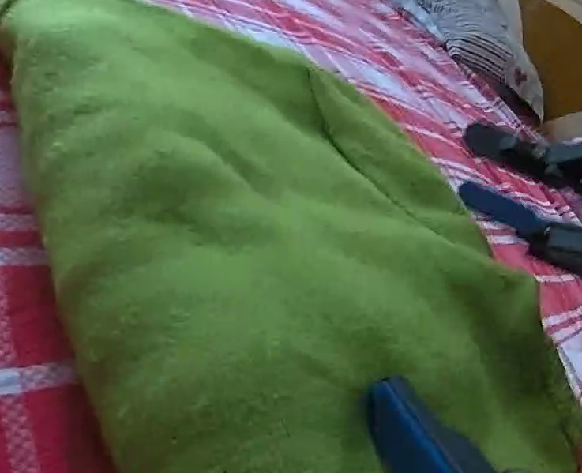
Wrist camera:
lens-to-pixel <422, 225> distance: 205 millimeters.
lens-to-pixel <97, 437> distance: 112 millimeters.
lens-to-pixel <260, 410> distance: 101 millimeters.
